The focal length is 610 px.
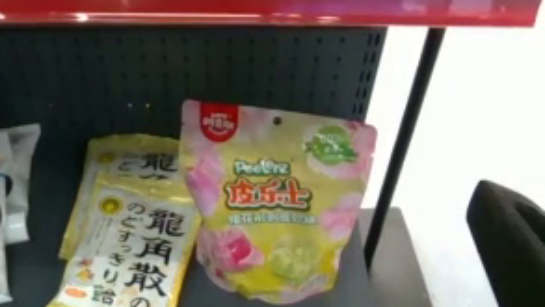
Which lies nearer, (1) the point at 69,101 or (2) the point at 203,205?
(2) the point at 203,205

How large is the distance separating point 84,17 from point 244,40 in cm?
41.8

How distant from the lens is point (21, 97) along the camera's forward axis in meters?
0.735

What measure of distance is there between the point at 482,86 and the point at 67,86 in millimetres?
1203

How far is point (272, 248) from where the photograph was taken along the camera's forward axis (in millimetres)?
595

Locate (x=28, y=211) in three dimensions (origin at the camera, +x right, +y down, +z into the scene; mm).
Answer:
(-289, 69, 692)

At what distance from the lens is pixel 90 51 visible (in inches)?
27.45

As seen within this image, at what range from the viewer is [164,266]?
0.631 m

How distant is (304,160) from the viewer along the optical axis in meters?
0.548

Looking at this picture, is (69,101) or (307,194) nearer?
(307,194)

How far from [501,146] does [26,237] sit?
120.2cm

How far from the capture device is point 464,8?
12.20 inches

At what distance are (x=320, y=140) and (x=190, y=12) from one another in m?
0.263

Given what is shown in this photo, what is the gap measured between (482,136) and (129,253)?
1130 mm

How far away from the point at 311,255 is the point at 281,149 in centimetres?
11.9

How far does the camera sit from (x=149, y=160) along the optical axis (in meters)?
0.730

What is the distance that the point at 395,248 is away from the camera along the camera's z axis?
1290 millimetres

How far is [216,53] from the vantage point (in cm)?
71.0

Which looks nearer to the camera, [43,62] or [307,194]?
[307,194]

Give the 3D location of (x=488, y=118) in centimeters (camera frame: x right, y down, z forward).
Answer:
(51.7, -7.7, 158.7)

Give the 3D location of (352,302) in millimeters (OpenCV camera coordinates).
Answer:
(84, 159, 646)
